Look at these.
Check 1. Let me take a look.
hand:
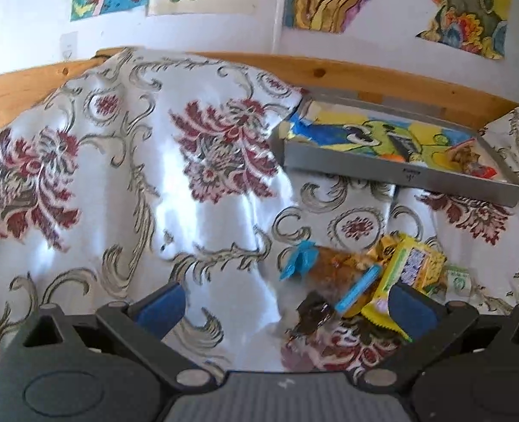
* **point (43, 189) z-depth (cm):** 26.0
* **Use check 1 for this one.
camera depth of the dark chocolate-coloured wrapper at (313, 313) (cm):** 25.6
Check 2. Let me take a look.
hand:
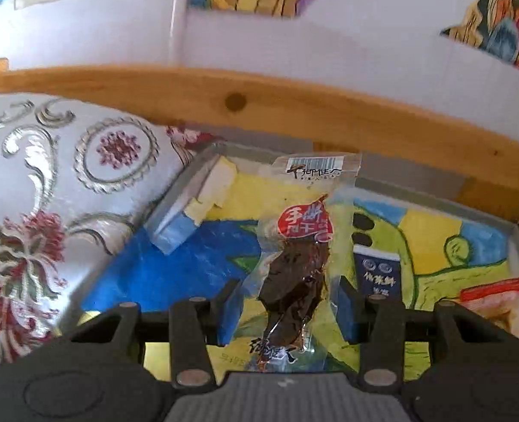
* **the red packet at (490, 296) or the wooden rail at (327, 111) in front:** red packet
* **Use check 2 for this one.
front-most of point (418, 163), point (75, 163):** point (75, 163)
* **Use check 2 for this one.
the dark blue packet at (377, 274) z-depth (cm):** 25.5
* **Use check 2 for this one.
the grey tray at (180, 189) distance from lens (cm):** 27.7
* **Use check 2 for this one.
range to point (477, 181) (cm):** 30.1
